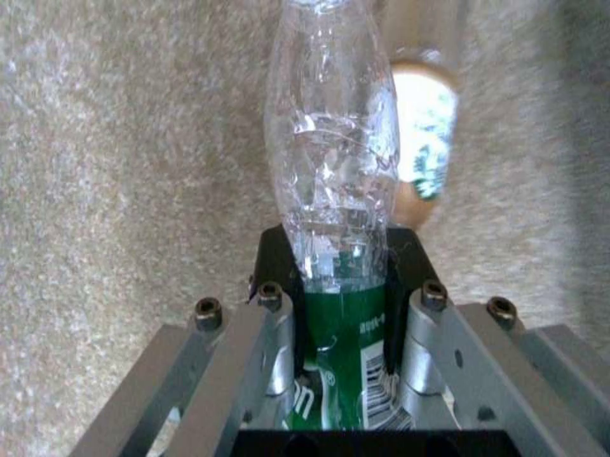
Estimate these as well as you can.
Prompt: Camera distance of point column 154, row 80? Tell me briefly.
Response: Looks like 20.0 centimetres.

Prompt: Please report the distance between the lens and point column 27, row 192. Tell me briefly.
Response: 19.0 centimetres.

Prompt: Tell me the distance from the viewpoint to point column 78, row 394. Tell me briefly.
Response: Somewhere near 19.6 centimetres.

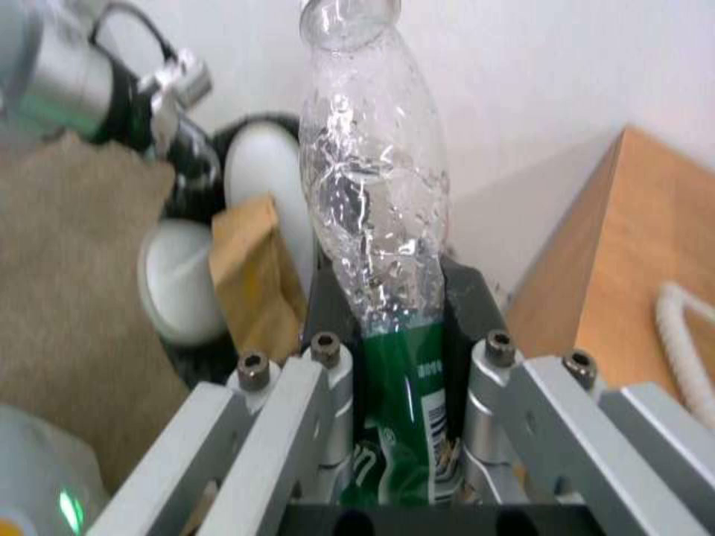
Prompt: Camera distance of point column 45, row 237? Tell me briefly.
Response: Looks like 68.4 centimetres.

Prompt: Please report the distance between the lens and point column 230, row 21. Tell me briefly.
Response: 61.6 centimetres.

Prompt: Tell me the distance from the viewpoint to point column 500, row 275. Tell me briefly.
Response: Somewhere near 57.3 centimetres.

